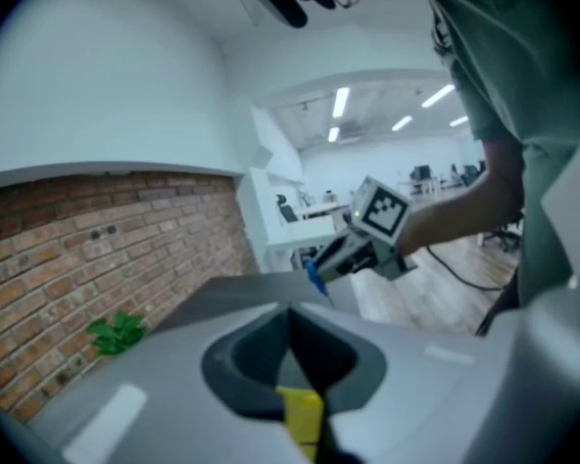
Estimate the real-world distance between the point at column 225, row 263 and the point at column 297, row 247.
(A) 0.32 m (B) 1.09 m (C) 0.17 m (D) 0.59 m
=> D
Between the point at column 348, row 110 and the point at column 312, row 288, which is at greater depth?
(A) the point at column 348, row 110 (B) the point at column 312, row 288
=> A
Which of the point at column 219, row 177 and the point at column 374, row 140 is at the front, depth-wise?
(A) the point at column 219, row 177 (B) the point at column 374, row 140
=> A
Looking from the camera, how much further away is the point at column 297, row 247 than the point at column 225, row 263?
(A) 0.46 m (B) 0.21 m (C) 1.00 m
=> B
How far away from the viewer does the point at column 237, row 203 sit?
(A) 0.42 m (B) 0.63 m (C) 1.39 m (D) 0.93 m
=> C
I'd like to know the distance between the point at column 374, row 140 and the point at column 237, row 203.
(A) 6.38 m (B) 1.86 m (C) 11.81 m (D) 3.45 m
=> A
